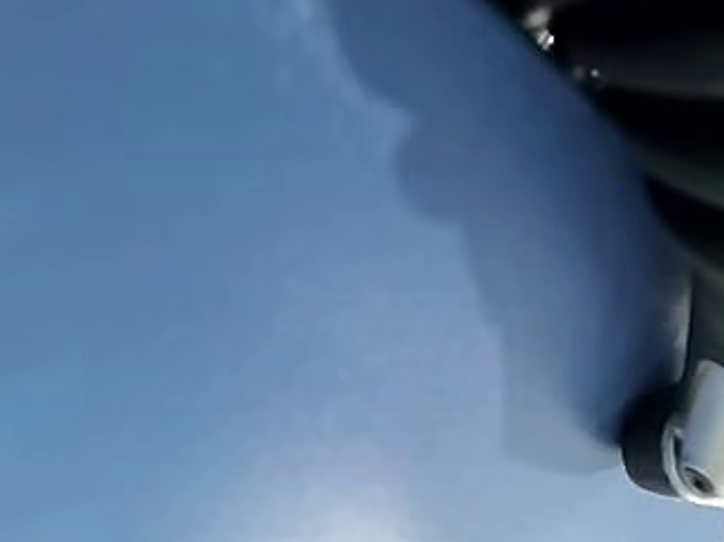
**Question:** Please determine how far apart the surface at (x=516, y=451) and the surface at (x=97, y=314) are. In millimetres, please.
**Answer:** 61 mm

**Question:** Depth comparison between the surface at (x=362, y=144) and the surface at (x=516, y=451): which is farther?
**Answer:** The surface at (x=516, y=451)

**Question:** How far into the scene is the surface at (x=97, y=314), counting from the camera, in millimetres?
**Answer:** 64 mm

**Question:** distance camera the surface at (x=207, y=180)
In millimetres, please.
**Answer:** 65 mm

